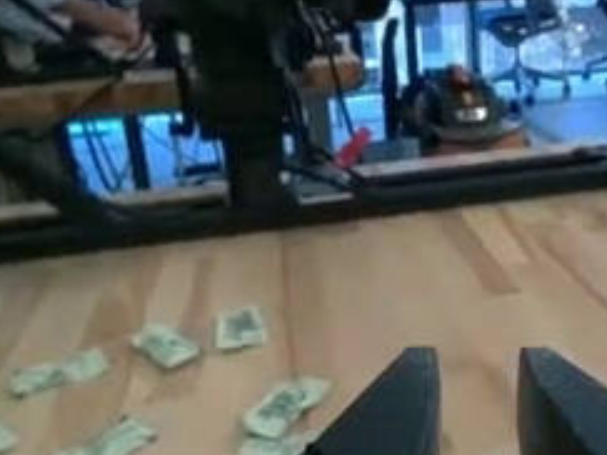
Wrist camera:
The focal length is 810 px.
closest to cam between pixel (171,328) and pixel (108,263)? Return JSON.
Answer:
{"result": "pixel (171,328)"}
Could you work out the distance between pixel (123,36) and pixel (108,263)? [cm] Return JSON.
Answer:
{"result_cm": 135.2}
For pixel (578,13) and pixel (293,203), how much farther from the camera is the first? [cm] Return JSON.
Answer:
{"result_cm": 327.4}
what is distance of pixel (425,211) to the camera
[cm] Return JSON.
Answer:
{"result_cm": 76.6}
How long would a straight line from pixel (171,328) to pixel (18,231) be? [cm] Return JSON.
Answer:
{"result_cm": 26.8}
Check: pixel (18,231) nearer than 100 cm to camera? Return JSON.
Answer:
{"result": true}
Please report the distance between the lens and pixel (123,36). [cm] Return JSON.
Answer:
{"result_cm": 197.3}
